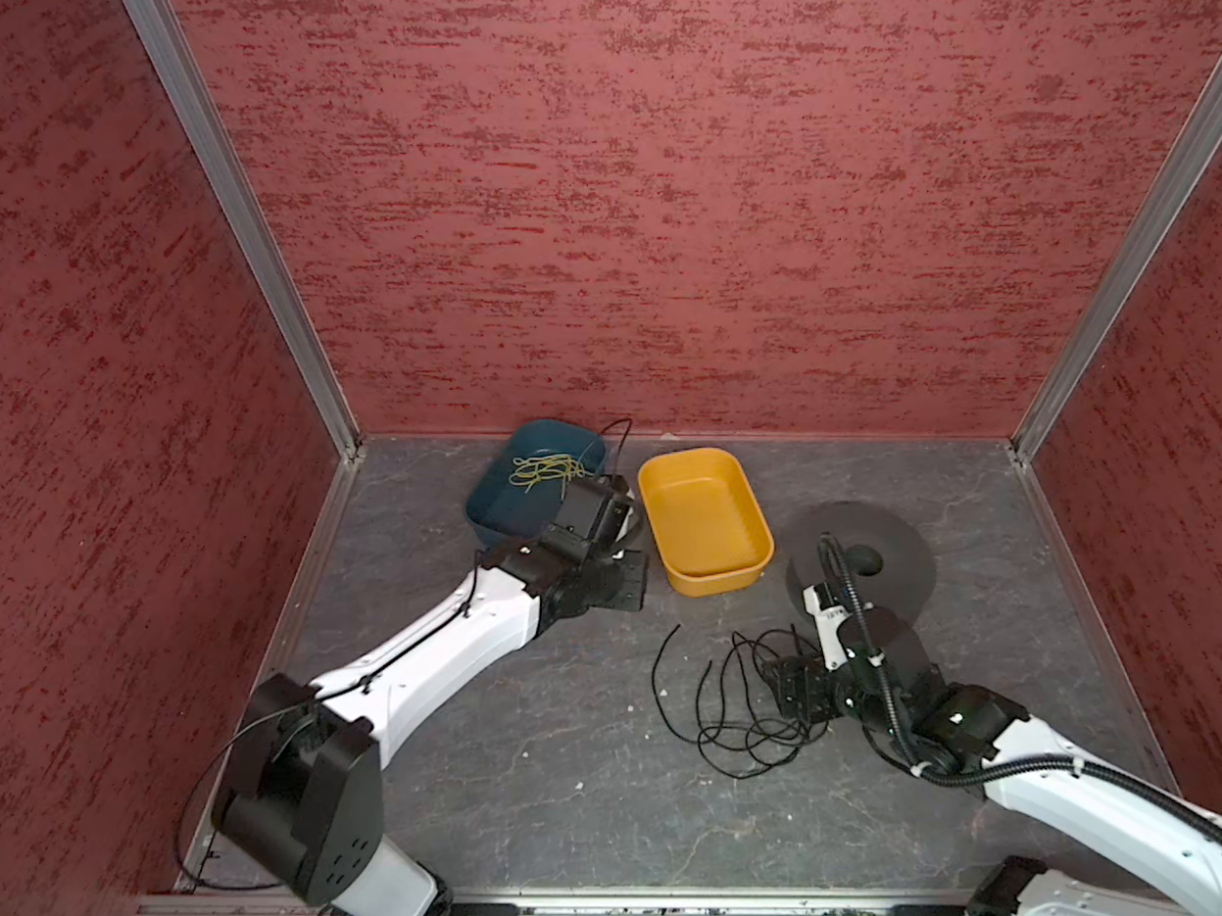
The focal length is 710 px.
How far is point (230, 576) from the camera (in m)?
0.939
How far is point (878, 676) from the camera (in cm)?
63.8
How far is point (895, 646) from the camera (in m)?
0.621
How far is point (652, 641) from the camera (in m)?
0.991
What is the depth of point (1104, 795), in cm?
50.2
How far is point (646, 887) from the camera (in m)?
0.804
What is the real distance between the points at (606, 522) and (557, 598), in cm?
10.1
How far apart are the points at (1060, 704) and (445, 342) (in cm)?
103.0
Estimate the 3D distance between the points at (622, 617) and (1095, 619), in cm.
71.9
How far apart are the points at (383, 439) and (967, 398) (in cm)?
101.0
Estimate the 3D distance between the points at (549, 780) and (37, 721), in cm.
50.9
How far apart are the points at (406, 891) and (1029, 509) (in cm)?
105.6
